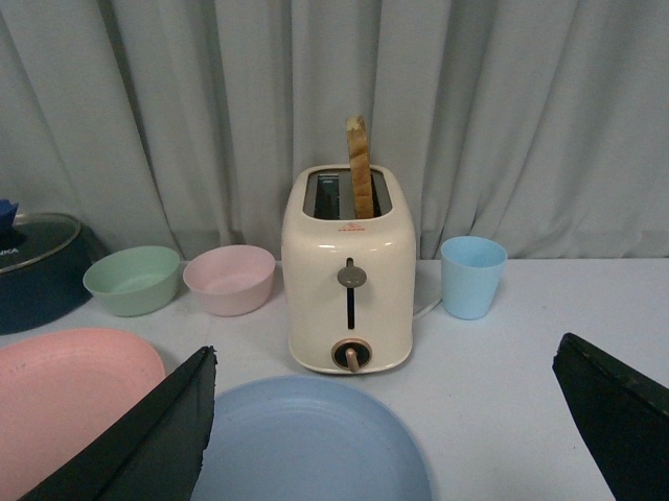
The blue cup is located 15.7 in from the end effector's fingertips.
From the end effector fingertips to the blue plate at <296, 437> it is 11.8 in.
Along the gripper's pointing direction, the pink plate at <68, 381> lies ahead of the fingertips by 8.9 in.
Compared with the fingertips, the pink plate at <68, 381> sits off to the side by 11.2 in left.
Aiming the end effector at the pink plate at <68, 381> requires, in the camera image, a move down.
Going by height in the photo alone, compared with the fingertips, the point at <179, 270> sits higher.
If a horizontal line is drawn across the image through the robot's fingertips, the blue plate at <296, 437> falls below it.
